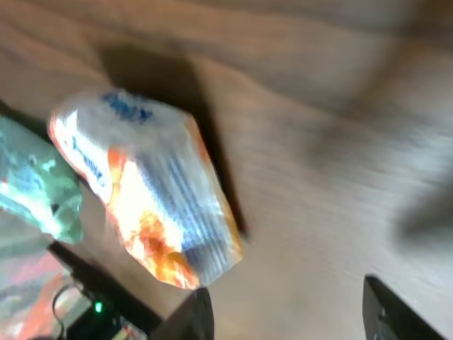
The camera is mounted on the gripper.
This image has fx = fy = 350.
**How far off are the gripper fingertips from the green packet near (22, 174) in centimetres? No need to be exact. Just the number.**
20

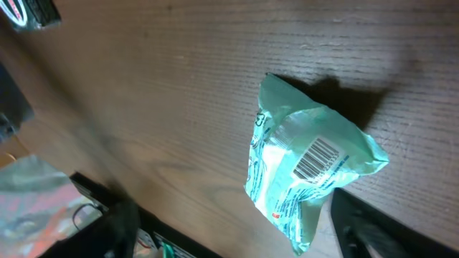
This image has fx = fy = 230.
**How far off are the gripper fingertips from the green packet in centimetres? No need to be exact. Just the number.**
6

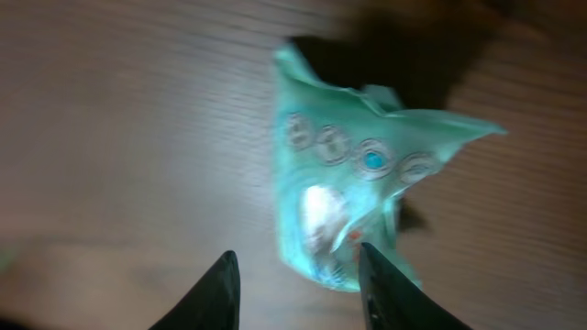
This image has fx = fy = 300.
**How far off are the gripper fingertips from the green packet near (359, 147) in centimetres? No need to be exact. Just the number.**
5

